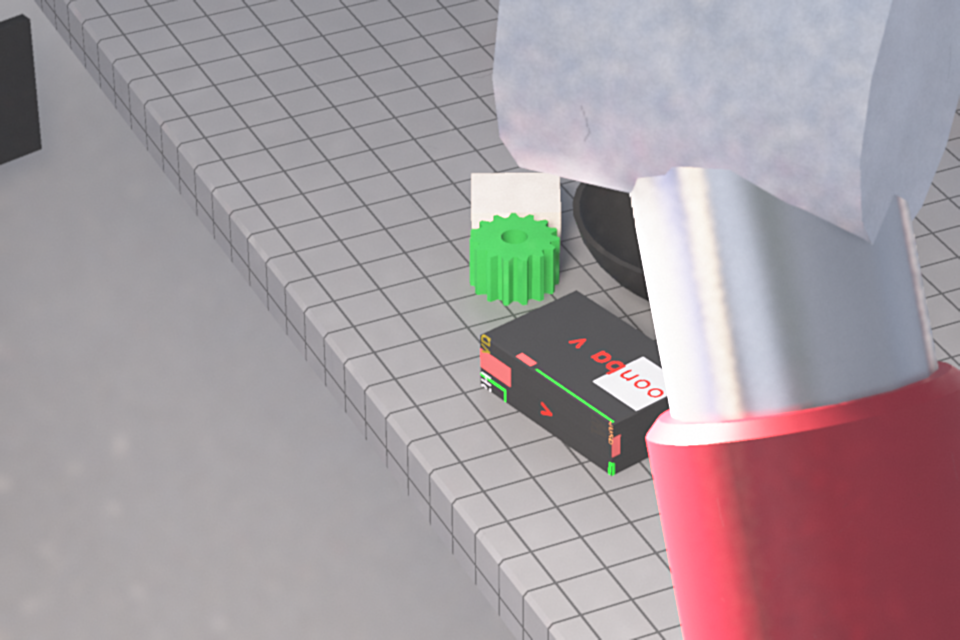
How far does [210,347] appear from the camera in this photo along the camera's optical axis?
307.8 centimetres

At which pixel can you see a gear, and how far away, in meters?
(514, 259), 1.538 meters

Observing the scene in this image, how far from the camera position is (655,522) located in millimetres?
1415

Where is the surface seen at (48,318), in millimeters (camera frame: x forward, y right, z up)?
(3118, -387, 1)

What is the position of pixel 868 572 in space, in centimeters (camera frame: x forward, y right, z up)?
(64.7, 7.2, -4.7)

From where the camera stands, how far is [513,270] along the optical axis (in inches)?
60.68

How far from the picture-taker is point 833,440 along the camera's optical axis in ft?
2.115

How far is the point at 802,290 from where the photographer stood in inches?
25.52

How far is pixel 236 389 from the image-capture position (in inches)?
119.06

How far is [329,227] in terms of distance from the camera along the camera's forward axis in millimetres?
1603

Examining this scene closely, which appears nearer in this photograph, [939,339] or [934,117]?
[934,117]

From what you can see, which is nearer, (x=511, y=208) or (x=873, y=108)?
(x=873, y=108)

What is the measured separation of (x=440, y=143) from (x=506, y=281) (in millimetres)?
144

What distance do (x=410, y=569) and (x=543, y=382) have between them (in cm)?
137.1

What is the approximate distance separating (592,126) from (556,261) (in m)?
0.901

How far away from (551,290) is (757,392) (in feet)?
2.963

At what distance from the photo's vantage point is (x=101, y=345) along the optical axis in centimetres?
308.2
